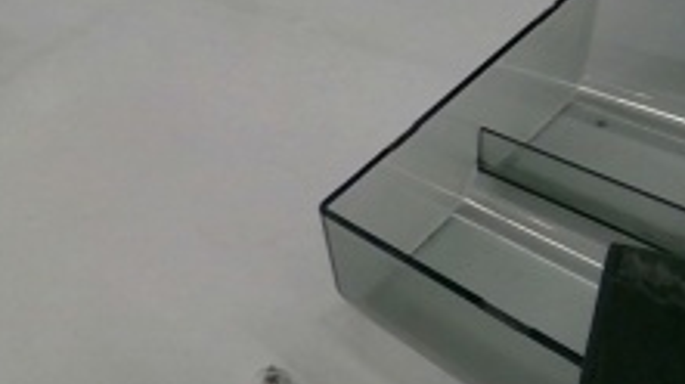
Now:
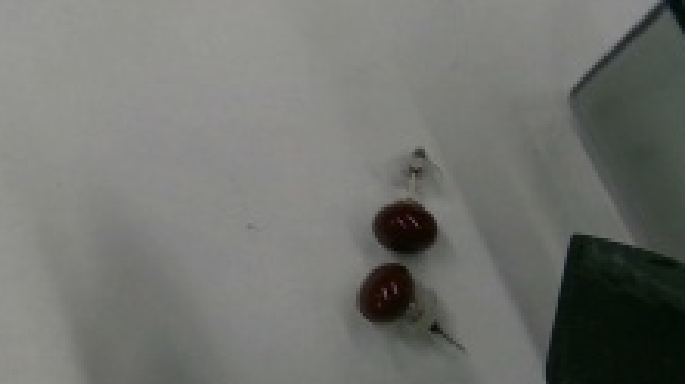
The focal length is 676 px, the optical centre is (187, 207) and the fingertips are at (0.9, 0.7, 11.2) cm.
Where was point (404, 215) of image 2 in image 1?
out of view
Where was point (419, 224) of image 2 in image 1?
out of view
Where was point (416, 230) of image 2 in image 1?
out of view
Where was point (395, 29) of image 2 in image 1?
[227, 304]
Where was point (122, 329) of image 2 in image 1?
out of view
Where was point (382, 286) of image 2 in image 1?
out of view
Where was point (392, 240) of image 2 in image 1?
out of view
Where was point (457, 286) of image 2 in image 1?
out of view
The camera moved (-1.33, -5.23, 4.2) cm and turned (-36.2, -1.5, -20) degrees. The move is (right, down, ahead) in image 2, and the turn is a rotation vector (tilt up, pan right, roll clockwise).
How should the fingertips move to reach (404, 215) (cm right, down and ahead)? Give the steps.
In image 1: out of view, so can't triangulate
Estimated depth ≈ 12.1 cm
Right of the camera = (x - centre x) · depth / focal length = (404 - 187) · 12.1 / 676 = 3.9 cm
Down from the camera = (y - centre y) · depth / focal length = (215 - 207) · 12.1 / 676 = 0.1 cm
From the fingertips = (right, down, depth) - fingertips = (3.9, 0.1, 12.1) - (0.9, 0.7, 11.2) = (3.0, -0.6, 0.9) cm
Would the fingertips close on that exact spot? maybe
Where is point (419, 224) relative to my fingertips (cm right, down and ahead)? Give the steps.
In image 1: out of view, so can't triangulate
Estimated depth ≈ 12.1 cm
Right of the camera = (x - centre x) · depth / focal length = (419 - 187) · 12.1 / 676 = 4.2 cm
Down from the camera = (y - centre y) · depth / focal length = (224 - 207) · 12.1 / 676 = 0.3 cm
From the fingertips = (right, down, depth) - fingertips = (4.2, 0.3, 12.1) - (0.9, 0.7, 11.2) = (3.3, -0.4, 0.9) cm
Would the fingertips close on that exact spot? maybe
